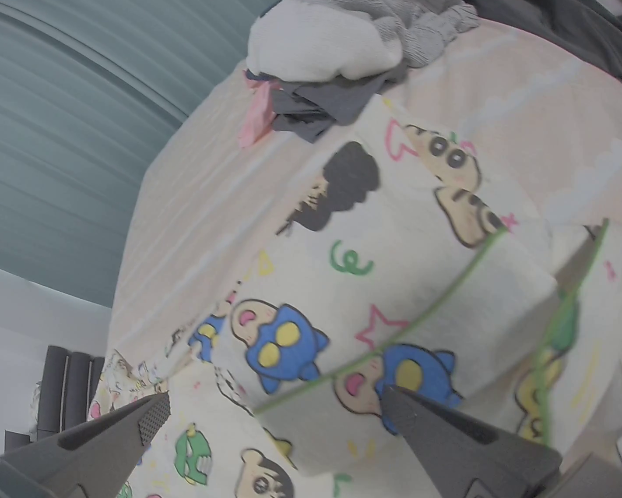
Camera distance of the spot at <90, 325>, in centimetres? 116.8 centimetres
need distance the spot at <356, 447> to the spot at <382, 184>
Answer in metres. 0.131 metres
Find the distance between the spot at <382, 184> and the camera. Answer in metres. 0.122 metres
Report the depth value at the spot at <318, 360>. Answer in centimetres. 10.2 centimetres
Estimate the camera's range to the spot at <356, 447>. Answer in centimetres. 8.1 centimetres
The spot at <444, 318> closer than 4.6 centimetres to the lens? no
